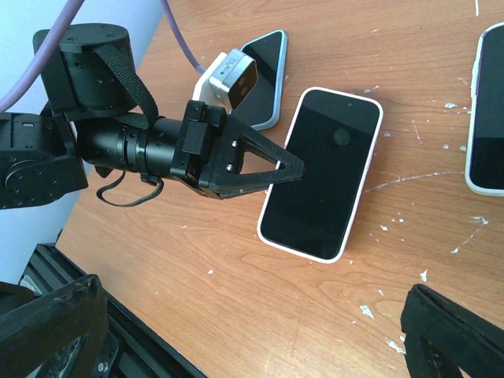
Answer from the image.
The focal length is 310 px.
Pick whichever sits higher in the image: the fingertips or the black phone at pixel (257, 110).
the black phone at pixel (257, 110)
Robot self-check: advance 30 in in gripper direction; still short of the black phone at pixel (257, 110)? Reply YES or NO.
NO
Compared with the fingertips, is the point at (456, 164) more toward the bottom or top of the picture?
top
